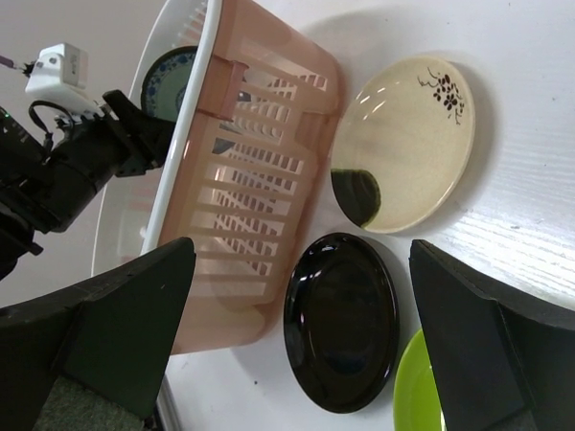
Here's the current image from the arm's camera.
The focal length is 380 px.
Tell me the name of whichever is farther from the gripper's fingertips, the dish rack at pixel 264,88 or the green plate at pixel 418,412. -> dish rack
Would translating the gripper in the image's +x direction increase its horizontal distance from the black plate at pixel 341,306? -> nope
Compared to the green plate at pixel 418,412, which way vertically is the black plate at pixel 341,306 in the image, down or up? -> up
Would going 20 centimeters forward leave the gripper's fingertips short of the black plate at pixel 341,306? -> nope
